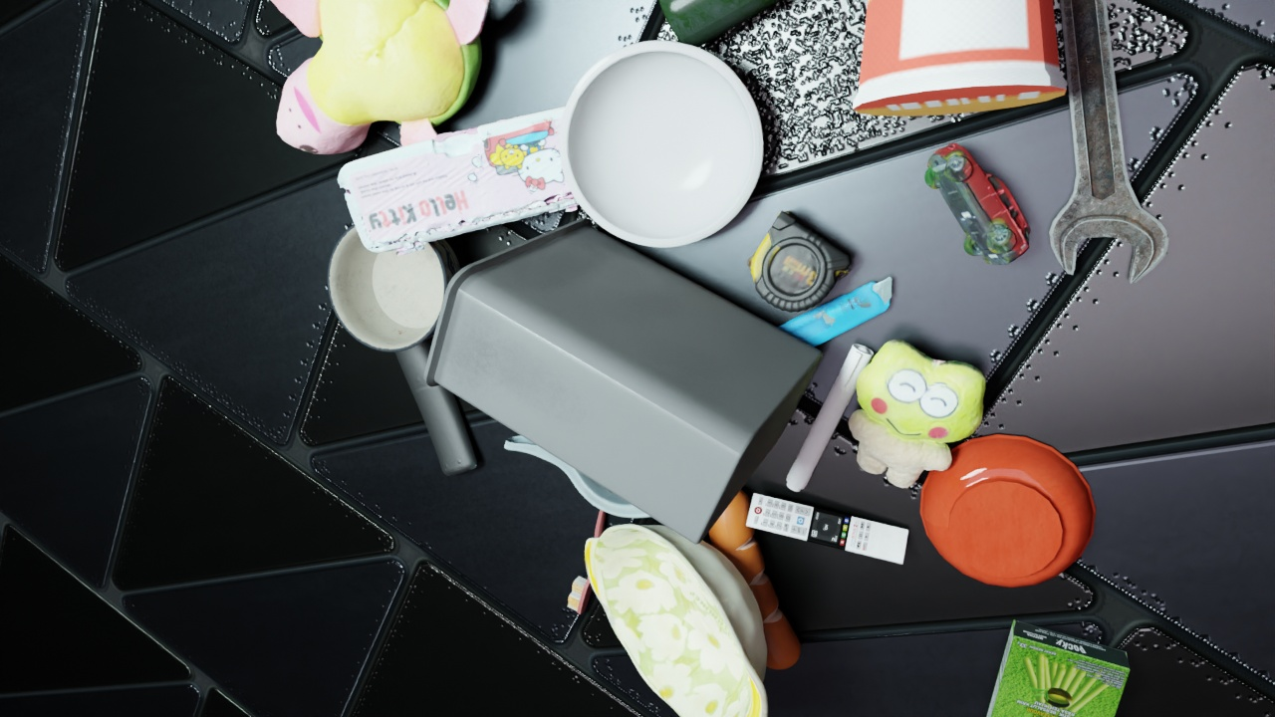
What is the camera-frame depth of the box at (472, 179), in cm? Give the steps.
Edges: (347, 210), (561, 158)
Physical span parallel to the image plane ≈ 17.4 cm
Span in the image = √((561 − 347)² + (210 − 158)²) = 220 px
Focal length ≈ 910 px
Distance from the camera = focal length × physical span / span in the image = 910 × 17.4 / 220 = 72.0 cm
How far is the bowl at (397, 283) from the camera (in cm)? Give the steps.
Edges: (327, 275), (451, 275)
Physical span parallel to the image plane ≈ 10.8 cm
Span in the image = 451 − 327 = 124 px
Distance from the camera = focal length × physical span / span in the image = 910 × 10.8 / 124 = 79.3 cm
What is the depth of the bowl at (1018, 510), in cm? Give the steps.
Edges: (920, 510), (1095, 510)
Physical span parallel to the image plane ≈ 12.9 cm
Span in the image = 1095 − 920 = 175 px
Distance from the camera = focal length × physical span / span in the image = 910 × 12.9 / 175 = 67.1 cm
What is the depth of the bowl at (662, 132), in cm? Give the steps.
Edges: (662, 40), (662, 247)
Physical span parallel to the image plane ≈ 15.5 cm
Span in the image = 247 − 40 = 207 px
Distance from the camera = focal length × physical span / span in the image = 910 × 15.5 / 207 = 68.1 cm
